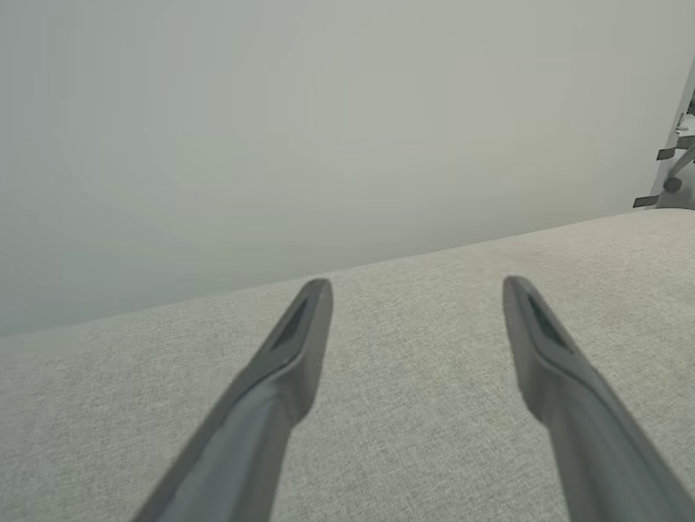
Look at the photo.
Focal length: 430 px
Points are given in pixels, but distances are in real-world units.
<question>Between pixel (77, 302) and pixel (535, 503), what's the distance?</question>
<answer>Just about 21.5 inches.</answer>
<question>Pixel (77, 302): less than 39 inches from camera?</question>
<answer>Yes.</answer>
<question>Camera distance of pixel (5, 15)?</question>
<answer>About 15.8 inches.</answer>
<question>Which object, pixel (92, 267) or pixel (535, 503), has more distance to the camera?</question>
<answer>Pixel (92, 267) sits farther back.</answer>
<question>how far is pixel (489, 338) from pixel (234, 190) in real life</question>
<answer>~14.2 inches</answer>
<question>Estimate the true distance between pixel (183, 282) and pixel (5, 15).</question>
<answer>Looks like 12.3 inches.</answer>
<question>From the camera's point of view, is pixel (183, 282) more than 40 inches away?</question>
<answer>No.</answer>
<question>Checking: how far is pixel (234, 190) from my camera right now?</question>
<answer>Approximately 20.7 inches.</answer>
